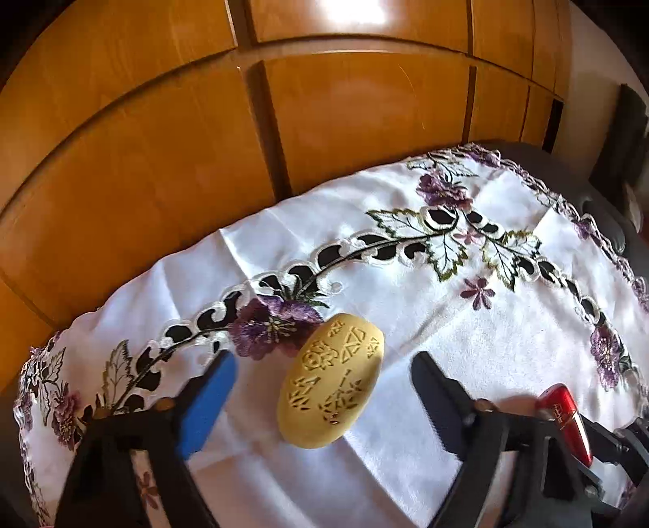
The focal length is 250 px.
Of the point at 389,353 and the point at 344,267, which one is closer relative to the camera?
the point at 389,353

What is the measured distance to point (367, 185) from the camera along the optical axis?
0.784 ft

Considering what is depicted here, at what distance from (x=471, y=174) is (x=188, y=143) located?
0.324m

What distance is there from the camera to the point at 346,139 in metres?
0.277

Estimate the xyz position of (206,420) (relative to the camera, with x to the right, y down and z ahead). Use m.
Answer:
(-0.045, 0.053, 0.079)

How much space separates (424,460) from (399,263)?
13.2 centimetres

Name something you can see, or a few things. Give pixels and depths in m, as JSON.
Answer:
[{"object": "purple stitched flower", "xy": [272, 325], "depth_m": 0.154}, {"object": "white embroidered cloth", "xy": [466, 338], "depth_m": 0.137}]

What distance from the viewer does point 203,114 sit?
0.580ft

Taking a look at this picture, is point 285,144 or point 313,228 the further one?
point 285,144

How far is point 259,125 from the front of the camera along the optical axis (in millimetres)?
215

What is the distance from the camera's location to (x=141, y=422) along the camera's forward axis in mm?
58

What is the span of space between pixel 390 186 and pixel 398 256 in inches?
3.83

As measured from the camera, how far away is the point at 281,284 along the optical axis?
175 millimetres

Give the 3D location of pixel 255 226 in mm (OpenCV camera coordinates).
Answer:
(-61, -53, 219)

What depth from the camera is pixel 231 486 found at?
0.305 ft

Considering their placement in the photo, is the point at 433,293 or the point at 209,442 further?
the point at 433,293

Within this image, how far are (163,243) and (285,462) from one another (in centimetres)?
25.6

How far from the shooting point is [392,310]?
155 mm
